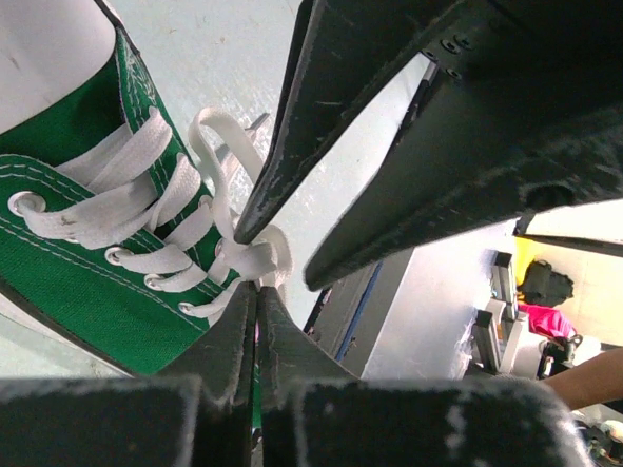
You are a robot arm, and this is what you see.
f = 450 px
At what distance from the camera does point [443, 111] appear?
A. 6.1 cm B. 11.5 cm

B.

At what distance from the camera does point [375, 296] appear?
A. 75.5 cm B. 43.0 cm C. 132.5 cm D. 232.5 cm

B.

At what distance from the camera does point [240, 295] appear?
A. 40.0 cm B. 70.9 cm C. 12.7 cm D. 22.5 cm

C.

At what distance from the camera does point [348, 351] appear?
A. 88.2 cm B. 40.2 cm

B.

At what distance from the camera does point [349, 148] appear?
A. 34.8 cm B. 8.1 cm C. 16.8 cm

A.

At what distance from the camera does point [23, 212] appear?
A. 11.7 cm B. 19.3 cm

A.

